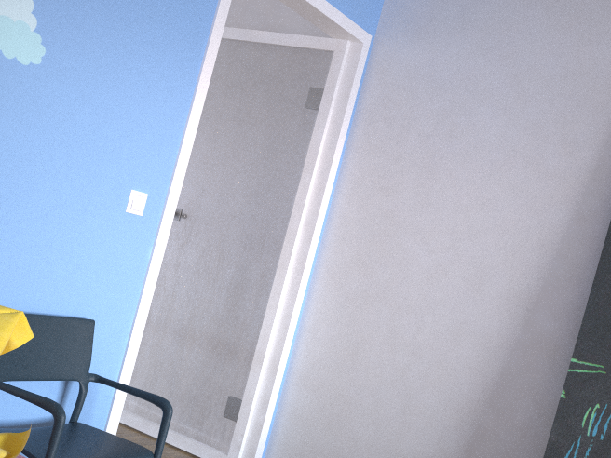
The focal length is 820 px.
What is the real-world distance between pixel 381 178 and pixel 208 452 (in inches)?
59.7

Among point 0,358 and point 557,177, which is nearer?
point 0,358

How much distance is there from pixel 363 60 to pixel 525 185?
0.99 meters

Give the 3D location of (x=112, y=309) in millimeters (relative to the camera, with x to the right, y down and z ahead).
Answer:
(-674, 281, 2882)

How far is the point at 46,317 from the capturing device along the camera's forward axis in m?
2.59

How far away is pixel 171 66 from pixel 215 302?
1.43 metres

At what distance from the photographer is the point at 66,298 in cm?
271

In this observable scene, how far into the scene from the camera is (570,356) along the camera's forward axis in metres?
3.17

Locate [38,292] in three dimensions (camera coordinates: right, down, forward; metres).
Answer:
(-0.84, 0.20, 2.61)

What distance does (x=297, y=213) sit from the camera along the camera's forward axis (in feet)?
12.5

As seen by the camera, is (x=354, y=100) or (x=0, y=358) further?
(x=354, y=100)

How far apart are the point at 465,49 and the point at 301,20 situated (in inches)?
36.6

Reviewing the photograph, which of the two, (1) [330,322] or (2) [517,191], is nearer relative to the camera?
(2) [517,191]

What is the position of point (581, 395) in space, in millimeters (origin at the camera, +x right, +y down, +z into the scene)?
(1004, 605, 2976)

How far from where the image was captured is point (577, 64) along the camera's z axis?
3345 millimetres

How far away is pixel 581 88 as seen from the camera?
3.32 metres

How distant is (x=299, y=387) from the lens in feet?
12.5

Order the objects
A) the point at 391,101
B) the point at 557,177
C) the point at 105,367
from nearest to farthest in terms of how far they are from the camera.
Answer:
the point at 105,367, the point at 557,177, the point at 391,101

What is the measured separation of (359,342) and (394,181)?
74cm

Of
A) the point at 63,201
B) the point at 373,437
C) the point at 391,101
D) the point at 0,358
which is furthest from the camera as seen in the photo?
the point at 391,101

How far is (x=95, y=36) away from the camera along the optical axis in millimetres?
2600

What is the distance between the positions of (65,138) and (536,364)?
1.96 meters

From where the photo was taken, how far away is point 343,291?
376cm
